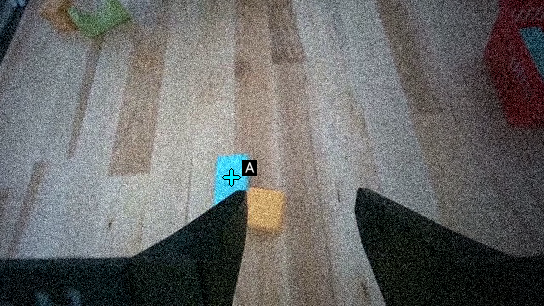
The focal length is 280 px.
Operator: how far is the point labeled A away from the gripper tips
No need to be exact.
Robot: 144 mm
